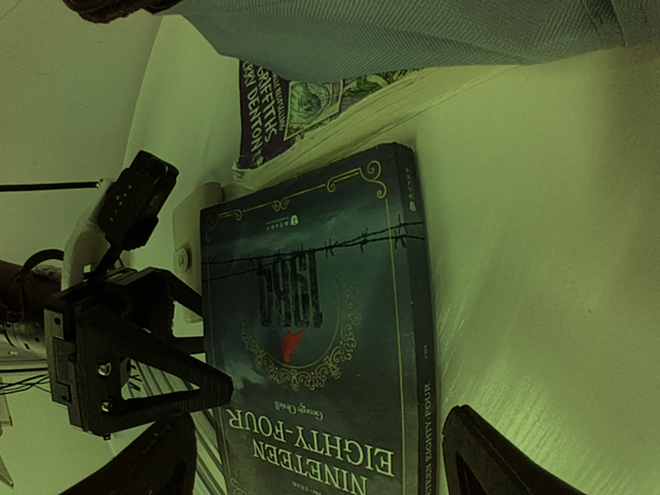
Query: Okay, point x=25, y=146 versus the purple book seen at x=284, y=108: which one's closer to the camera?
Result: the purple book seen at x=284, y=108
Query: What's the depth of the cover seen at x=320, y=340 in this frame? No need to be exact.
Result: 17 cm
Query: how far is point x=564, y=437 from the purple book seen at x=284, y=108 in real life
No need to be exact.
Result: 20 cm
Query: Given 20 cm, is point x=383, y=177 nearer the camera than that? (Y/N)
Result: Y
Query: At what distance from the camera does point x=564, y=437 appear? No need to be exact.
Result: 10 cm
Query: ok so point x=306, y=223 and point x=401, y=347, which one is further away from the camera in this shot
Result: point x=306, y=223
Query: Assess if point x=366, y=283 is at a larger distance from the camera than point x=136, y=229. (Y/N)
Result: N
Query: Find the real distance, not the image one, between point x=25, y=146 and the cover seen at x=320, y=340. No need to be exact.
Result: 61 cm
